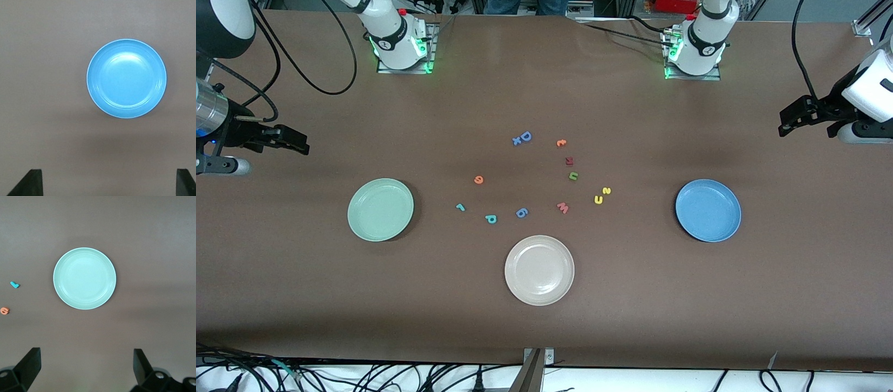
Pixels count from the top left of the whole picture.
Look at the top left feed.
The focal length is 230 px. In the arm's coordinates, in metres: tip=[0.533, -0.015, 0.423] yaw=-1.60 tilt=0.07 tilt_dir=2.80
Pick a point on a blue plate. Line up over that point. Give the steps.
Blue plate: pixel (127, 78)
Where the gripper would land: (124, 86)
Error right in the picture ≈ 0.007 m
Error up in the picture ≈ 0.020 m
Picture right, in the arm's axes = (cos(yaw), sin(yaw)) = (cos(-1.60), sin(-1.60)) = (-0.029, -1.000)
Picture up, in the arm's axes = (-sin(yaw), cos(yaw)) = (1.000, -0.029)
Move = error right × picture right + error up × picture up = 0.007 × (-0.029, -1.000) + 0.020 × (1.000, -0.029) = (0.020, -0.008) m
Goal = tip + move = (0.533, -0.015) + (0.020, -0.008) = (0.553, -0.023) m
Distance to move = √(0.020² + (-0.008)²) = 0.022 m
Lined up already (within 0.02 m)? 0.022 ≥ 0.02, so no
